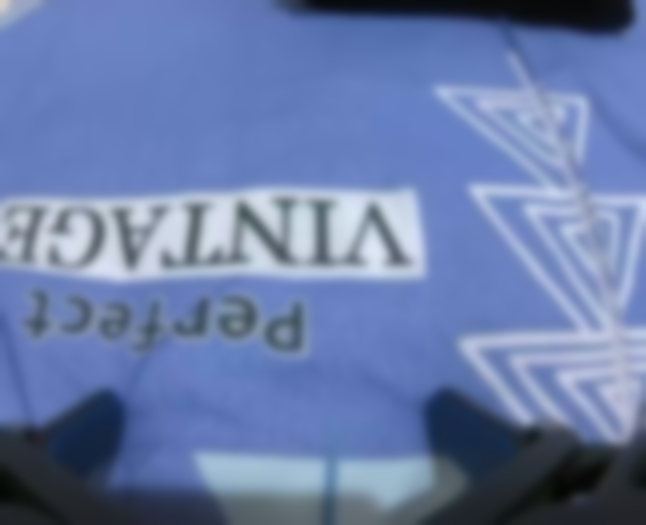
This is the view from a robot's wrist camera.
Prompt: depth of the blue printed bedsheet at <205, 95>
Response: approximately 217 mm

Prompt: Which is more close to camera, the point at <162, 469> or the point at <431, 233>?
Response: the point at <162, 469>

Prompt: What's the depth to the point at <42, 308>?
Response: approximately 162 mm

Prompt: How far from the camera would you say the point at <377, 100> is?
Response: approximately 214 mm

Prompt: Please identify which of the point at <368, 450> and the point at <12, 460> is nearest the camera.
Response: the point at <12, 460>

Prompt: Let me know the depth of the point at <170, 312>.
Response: approximately 163 mm

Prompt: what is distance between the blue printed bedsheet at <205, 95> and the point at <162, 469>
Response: approximately 165 mm

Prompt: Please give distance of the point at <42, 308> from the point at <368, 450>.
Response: approximately 129 mm

